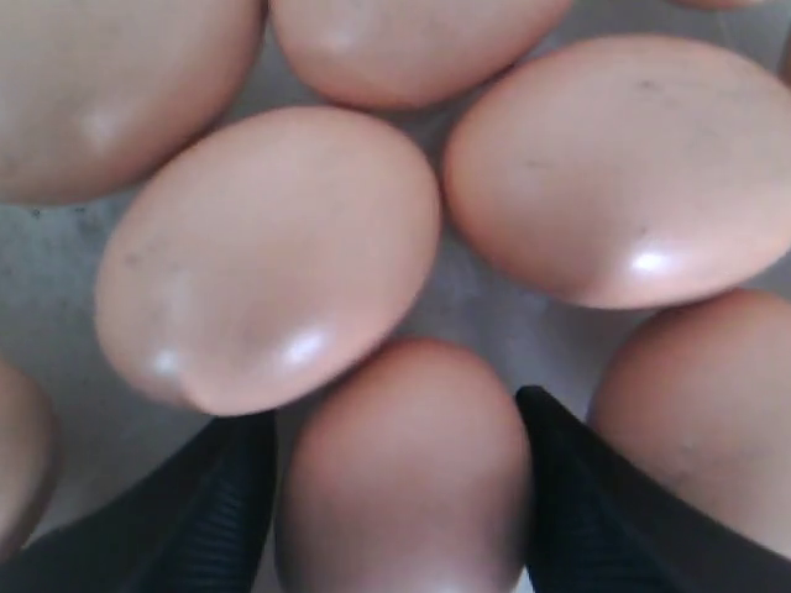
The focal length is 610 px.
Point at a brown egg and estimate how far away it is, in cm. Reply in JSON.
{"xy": [619, 173], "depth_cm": 8.0}
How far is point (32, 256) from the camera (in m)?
0.12
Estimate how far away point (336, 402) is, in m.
0.09
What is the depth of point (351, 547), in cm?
8.3
